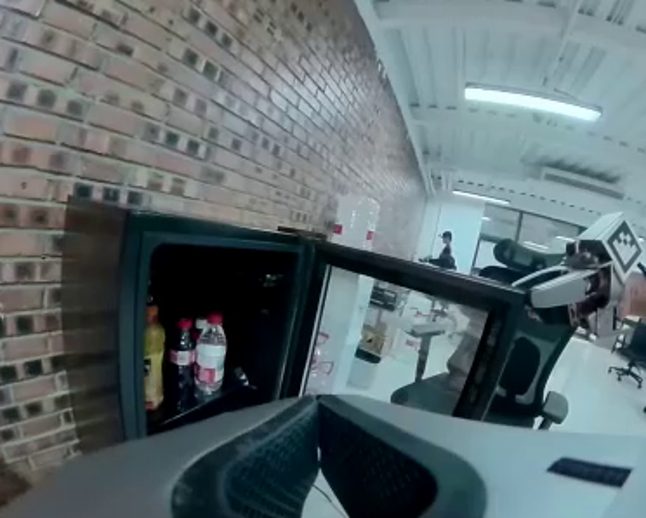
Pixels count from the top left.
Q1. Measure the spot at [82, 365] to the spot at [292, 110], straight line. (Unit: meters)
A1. approximately 1.113 meters

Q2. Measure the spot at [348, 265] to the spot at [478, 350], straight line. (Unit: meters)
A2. approximately 0.266 meters

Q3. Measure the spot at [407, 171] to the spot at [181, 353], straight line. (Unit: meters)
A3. approximately 3.482 meters

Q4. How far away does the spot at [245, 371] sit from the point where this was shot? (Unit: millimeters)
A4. approximately 606 millimeters

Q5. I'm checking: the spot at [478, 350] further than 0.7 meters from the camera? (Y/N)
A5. N

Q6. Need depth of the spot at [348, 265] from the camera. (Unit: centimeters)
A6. approximately 48.8 centimeters

